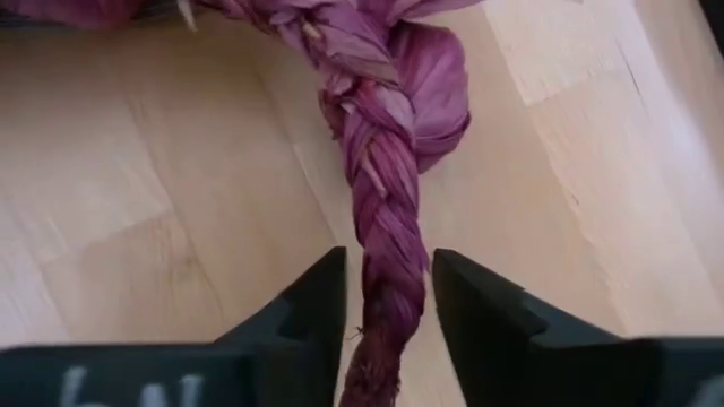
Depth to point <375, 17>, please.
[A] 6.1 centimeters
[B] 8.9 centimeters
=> B
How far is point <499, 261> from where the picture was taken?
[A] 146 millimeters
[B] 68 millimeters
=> A
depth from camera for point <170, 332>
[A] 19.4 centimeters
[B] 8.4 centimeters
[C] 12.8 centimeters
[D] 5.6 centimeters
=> C
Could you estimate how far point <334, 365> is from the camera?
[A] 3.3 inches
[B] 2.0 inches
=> A
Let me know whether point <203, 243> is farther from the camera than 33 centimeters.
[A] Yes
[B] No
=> B
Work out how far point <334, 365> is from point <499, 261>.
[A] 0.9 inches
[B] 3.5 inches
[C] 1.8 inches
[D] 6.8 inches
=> B
